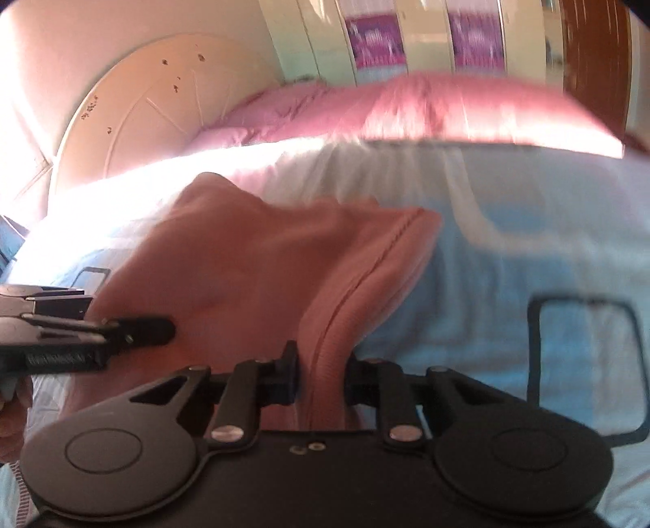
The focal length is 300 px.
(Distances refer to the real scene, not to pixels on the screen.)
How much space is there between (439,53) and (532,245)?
2.15m

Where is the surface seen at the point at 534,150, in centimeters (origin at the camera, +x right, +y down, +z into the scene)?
(28.0, -16.9, 29.7)

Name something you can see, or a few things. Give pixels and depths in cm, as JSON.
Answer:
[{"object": "headboard", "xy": [134, 134], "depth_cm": 98.3}]

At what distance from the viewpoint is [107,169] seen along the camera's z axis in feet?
2.97

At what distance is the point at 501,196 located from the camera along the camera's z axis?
262mm

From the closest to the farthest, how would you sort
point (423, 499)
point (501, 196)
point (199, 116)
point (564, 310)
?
point (423, 499)
point (564, 310)
point (501, 196)
point (199, 116)

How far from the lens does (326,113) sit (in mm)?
1213

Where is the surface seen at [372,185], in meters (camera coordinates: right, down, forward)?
(0.057, -0.104, 0.321)

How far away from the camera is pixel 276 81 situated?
6.268 ft

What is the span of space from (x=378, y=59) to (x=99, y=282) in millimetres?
2241

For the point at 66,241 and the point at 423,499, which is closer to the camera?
the point at 423,499

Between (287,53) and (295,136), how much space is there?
142.9 centimetres

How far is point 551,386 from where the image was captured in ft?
0.48

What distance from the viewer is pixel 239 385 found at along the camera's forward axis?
0.08m

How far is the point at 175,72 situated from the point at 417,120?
3.755ft

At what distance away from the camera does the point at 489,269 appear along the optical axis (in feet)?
0.71

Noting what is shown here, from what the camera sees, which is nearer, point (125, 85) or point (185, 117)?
point (125, 85)

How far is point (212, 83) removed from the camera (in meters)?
1.32
